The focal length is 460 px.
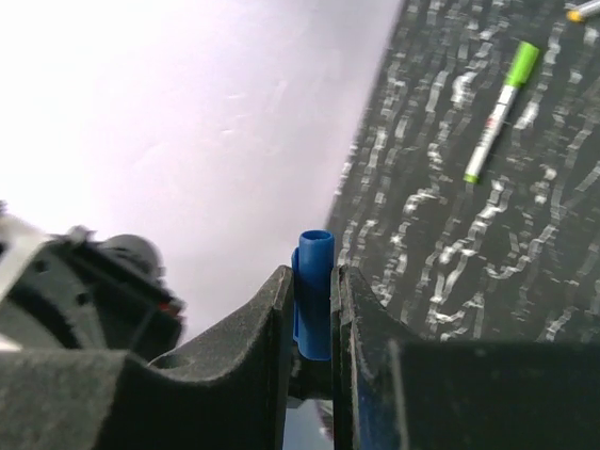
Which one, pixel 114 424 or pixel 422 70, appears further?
pixel 422 70

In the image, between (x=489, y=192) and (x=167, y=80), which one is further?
(x=167, y=80)

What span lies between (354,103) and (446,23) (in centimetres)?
24.7

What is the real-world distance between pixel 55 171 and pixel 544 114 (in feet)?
2.27

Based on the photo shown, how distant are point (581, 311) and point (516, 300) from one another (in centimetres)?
6.3

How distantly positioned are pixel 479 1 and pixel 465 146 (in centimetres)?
17.8

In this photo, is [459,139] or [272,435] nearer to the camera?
[272,435]

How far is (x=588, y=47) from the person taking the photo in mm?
354

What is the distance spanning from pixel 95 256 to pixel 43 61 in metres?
0.51

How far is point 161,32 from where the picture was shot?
2.278 ft

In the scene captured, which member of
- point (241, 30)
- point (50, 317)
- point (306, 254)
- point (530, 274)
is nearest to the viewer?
point (306, 254)

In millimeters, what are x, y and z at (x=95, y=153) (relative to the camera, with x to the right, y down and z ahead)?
(-316, -112, 744)

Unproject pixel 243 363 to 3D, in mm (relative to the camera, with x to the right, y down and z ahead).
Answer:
(-8, 21, 72)

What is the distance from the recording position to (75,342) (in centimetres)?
29.2

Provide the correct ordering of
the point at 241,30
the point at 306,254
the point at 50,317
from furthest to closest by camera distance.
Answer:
the point at 241,30
the point at 50,317
the point at 306,254

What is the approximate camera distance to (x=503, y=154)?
0.43 meters

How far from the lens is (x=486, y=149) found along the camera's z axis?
0.44 metres

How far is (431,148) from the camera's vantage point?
549 millimetres

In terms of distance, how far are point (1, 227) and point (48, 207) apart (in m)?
0.51

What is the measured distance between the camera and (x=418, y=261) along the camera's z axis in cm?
52.9

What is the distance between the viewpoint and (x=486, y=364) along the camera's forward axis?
33 millimetres

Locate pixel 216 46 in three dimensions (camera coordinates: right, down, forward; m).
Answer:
(-0.126, -0.273, 0.716)

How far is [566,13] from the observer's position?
1.259 ft
